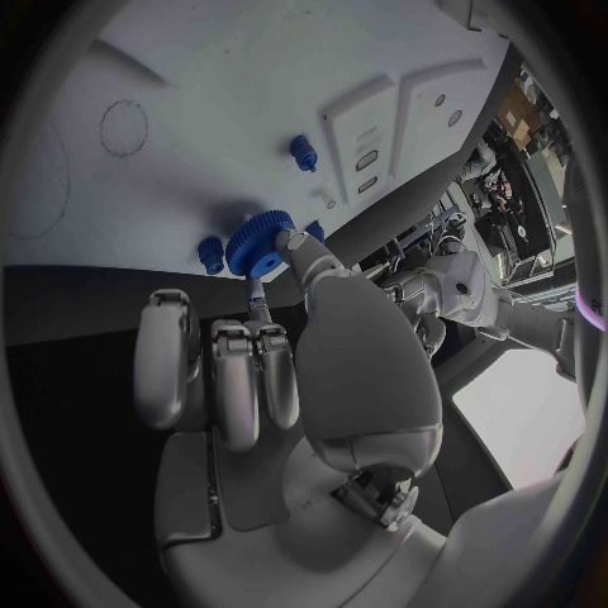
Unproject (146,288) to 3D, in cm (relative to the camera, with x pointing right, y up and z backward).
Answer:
(-14.8, 1.2, -12.5)

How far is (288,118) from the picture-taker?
0.076 metres

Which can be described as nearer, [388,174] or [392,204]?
[388,174]

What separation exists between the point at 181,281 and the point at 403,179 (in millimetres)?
300

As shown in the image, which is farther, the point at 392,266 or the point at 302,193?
the point at 392,266

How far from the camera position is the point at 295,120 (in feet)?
0.259

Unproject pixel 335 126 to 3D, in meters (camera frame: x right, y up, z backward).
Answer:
(0.022, 0.090, -0.085)

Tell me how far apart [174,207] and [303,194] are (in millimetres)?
107

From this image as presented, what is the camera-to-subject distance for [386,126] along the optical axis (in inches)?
3.88

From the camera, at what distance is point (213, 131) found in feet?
0.203

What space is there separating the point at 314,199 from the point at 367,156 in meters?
0.062

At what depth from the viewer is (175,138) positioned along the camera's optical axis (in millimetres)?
53

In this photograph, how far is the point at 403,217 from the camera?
14.60 inches

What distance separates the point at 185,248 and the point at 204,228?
0.023 metres

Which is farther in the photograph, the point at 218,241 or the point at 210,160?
the point at 218,241

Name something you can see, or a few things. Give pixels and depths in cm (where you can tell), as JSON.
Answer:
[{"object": "blue stub", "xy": [212, 253], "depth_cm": 12.6}, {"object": "gear", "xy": [260, 245]}, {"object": "small blue peg", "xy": [305, 152], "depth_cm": 9.0}]

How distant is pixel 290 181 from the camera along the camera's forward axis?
0.123 meters

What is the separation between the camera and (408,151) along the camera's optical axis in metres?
0.134
